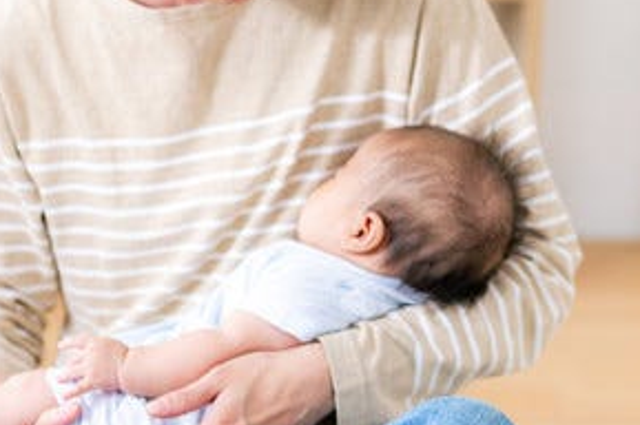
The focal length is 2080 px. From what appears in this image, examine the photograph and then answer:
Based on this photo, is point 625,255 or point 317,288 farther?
point 625,255

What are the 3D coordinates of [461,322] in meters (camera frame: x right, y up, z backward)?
(0.12, -0.09, -1.77)

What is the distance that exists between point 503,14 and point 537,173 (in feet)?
4.94

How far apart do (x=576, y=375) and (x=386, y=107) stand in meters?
1.17

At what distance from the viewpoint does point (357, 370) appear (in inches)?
67.4

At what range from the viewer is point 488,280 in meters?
1.82

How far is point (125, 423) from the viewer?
1724 mm

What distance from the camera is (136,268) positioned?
187cm

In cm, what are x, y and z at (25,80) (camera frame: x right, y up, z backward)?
(-26, 12, -181)

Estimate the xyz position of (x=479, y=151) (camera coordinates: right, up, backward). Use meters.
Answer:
(0.14, 0.05, -1.79)

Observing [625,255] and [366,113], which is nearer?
[366,113]

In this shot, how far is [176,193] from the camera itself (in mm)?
1844

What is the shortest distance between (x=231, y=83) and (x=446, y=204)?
22 centimetres

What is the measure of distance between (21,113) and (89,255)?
5.7 inches

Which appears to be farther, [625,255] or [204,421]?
[625,255]

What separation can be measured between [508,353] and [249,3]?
0.38 metres

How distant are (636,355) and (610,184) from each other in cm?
52

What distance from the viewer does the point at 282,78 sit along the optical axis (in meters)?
1.82

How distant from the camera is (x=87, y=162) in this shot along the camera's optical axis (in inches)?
72.2

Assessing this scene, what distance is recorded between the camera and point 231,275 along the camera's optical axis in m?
1.83

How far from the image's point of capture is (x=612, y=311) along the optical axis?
3174 millimetres
